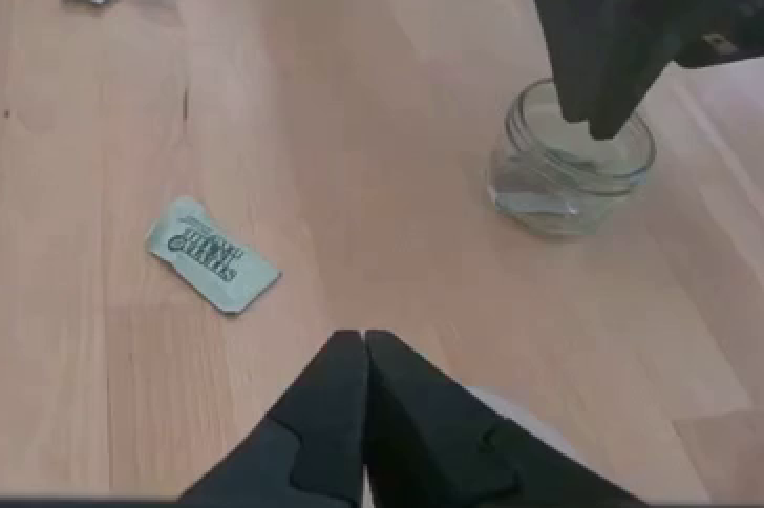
Q: Horizontal centring check: should the jar move left or right, with the camera held still?
A: left
Q: Is the light green Stevia packet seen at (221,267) too wide to fit between gripper fingers that open to 3 inches?
A: no
Q: Given that the jar won't move, must the light green Stevia packet go left or right to reach it?
A: right
